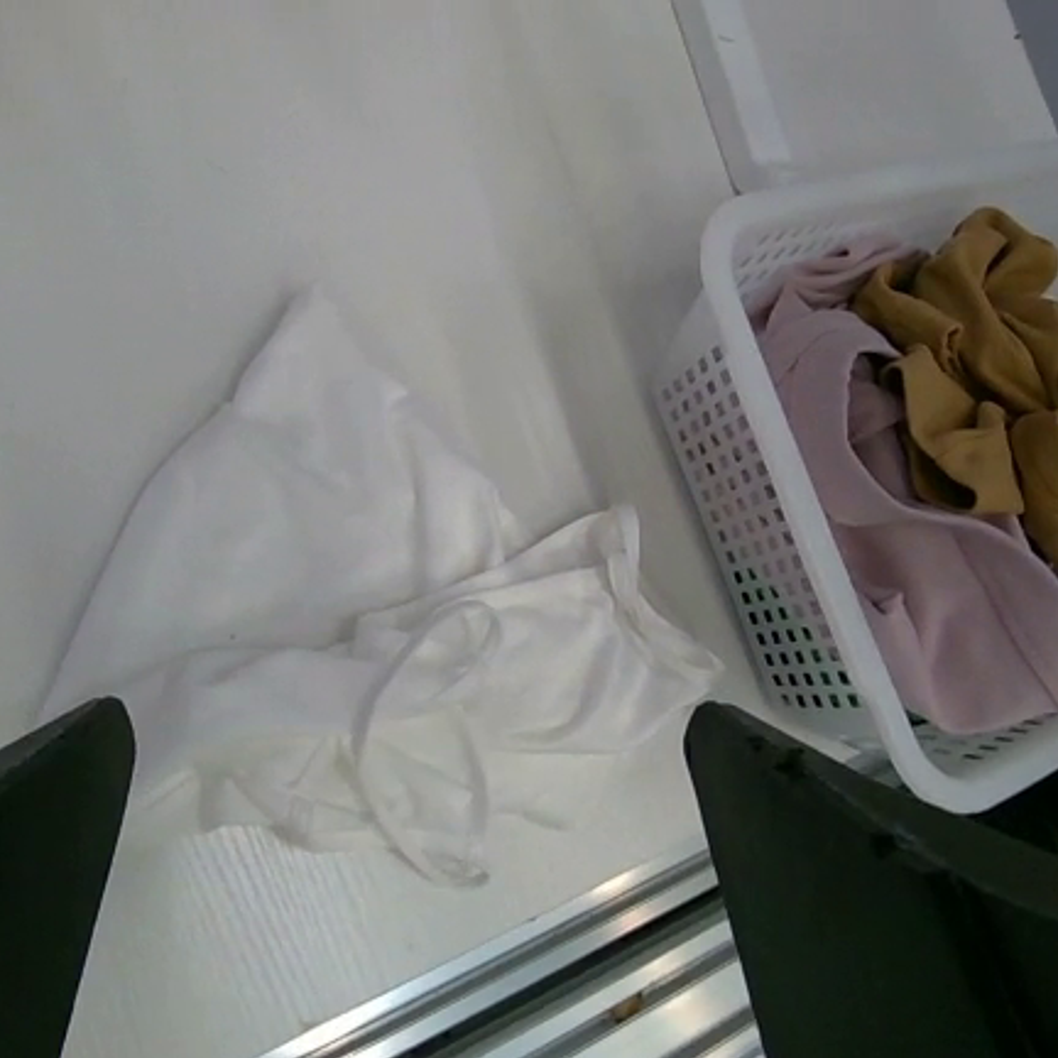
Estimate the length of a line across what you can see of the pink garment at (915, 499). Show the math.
Real span ~ 22.0 cm
Edge pixels: (796, 267), (1028, 717)
Span in pixels = sqrt((1028 - 796)**2 + (717 - 267)**2) = 506 px
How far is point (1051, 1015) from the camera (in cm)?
6.4
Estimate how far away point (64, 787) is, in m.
0.119
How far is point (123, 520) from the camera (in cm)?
37.1
